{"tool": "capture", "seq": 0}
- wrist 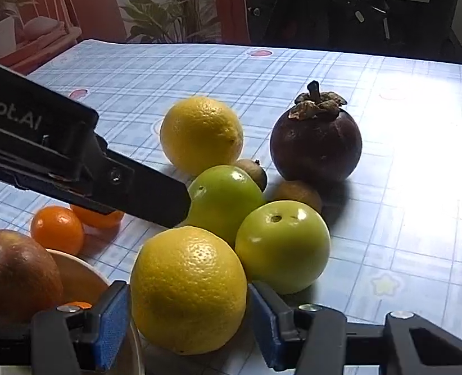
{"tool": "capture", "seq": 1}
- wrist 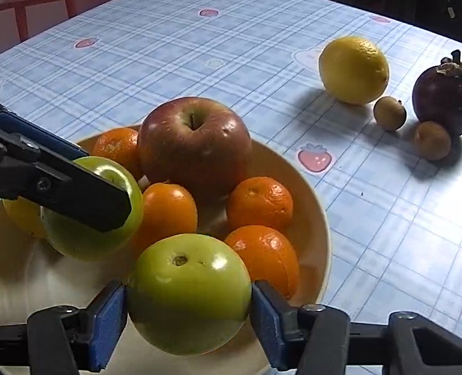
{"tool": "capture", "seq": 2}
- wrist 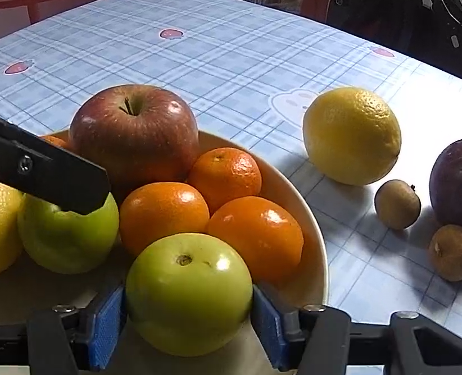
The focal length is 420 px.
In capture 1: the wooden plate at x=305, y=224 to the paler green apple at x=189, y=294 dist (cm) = 10.9
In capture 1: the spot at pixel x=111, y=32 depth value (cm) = 47.6
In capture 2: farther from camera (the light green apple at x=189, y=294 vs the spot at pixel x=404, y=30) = spot at pixel x=404, y=30
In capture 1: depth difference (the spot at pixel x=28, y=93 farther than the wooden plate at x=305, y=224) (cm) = 16.2
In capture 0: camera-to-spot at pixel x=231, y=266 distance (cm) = 17.6
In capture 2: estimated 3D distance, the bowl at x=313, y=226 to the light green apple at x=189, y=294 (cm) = 7.9
